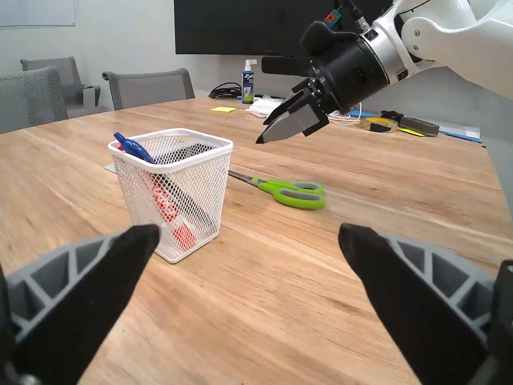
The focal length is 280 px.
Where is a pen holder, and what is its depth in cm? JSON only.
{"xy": [175, 192], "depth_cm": 23.8}
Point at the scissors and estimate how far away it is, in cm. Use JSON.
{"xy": [301, 194], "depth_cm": 39.2}
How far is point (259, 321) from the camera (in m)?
0.212
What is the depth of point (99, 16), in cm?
199.5
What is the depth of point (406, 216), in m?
0.366
